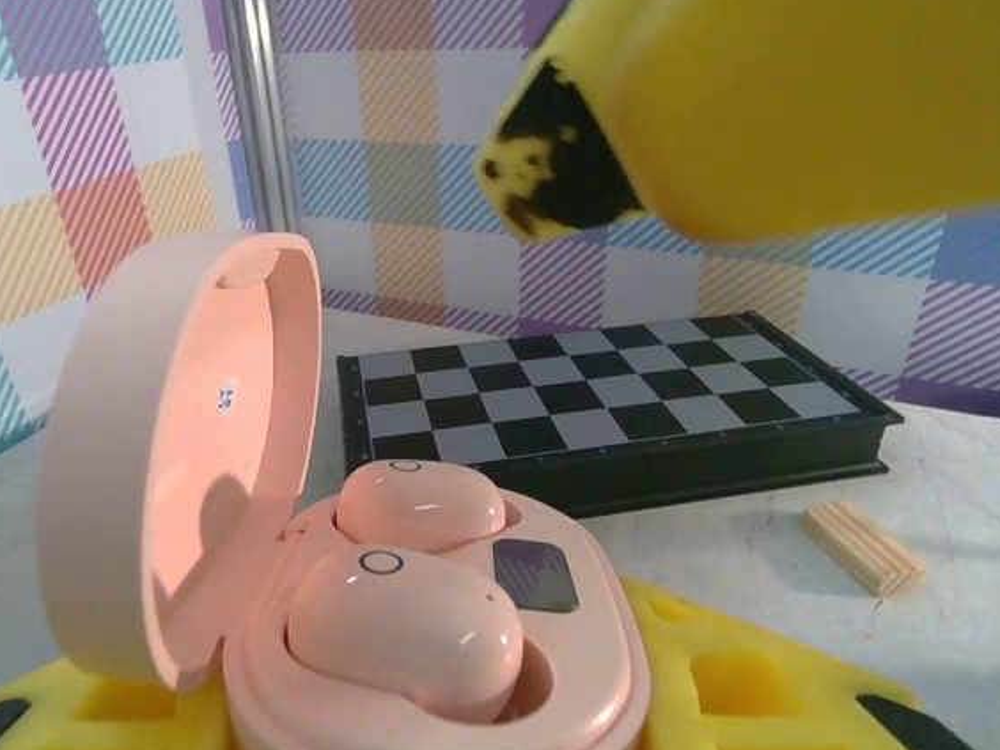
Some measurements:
- In Hebrew reading order, which of the lid or the seated earbud at pixel (398,621) would be read last?
= the lid
- With only rightward moves allowed in the camera's view, which of the seated earbud at pixel (398,621) or the lid should be moved to close the gap between them?
= the lid
- For a loop over y counting up from 0 in top-left-origin pixel coordinates, which is reached first, the seated earbud at pixel (398,621) or the lid?
= the lid
- Rotating the image by a full turn, which half holds the pale pink charging case at pixel (178,550), left or right?
= left
- Which would take fewer copies to span the length of a table: the black-and-white chessboard at pixel (607,421) or the seated earbud at pixel (398,621)?
= the black-and-white chessboard
